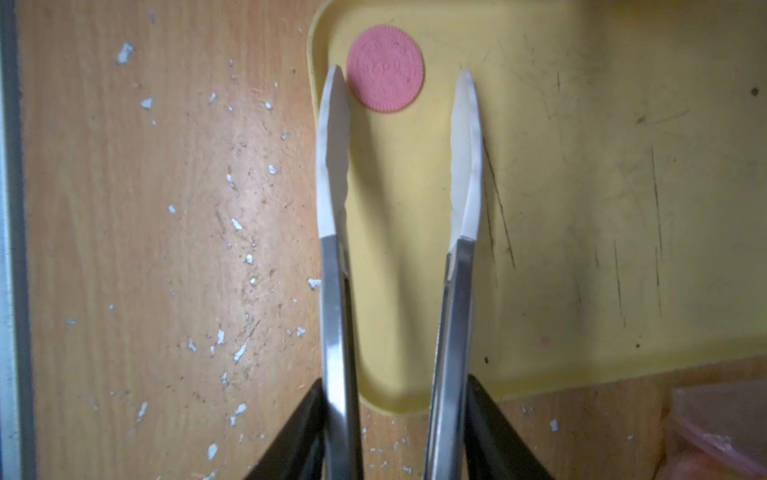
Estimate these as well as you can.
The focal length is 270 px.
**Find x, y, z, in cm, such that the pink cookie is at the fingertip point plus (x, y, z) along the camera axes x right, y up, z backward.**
-0.3, 14.2, -5.5

